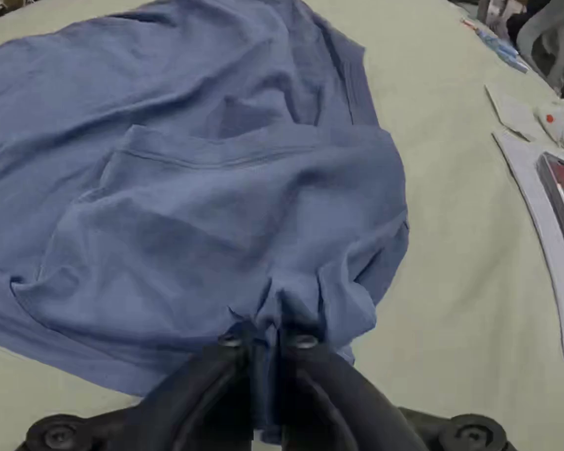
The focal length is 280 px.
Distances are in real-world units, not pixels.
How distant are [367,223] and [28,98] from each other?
11.99 inches

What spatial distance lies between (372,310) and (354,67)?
0.20 m

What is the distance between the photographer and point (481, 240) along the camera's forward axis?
0.15 m

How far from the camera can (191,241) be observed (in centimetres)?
12.5

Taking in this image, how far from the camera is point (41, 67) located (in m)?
0.20

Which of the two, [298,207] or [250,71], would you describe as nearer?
[298,207]

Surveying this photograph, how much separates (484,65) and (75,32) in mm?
607

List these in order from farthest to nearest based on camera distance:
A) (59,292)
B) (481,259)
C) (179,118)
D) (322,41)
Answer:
(322,41) → (179,118) → (481,259) → (59,292)

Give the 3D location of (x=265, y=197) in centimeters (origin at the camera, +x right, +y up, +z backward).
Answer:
(-0.8, 1.3, -13.3)

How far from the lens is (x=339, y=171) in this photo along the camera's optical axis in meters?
0.14

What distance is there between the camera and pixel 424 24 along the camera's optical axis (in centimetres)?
36.9

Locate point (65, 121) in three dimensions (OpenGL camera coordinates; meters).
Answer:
(-0.160, 0.074, -0.156)

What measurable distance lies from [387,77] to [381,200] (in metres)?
0.17

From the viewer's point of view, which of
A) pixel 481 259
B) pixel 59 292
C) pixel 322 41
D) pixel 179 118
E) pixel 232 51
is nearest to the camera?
pixel 59 292

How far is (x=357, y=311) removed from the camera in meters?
0.11

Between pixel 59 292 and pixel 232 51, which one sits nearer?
pixel 59 292

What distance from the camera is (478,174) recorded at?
0.18 metres

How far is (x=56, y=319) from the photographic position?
10.1 centimetres

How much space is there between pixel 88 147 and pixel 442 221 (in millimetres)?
232

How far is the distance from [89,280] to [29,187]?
89 millimetres

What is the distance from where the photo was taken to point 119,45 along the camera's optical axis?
8.88 inches

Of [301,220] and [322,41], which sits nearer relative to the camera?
[301,220]

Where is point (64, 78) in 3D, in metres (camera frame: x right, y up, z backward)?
(-0.209, 0.139, -0.189)
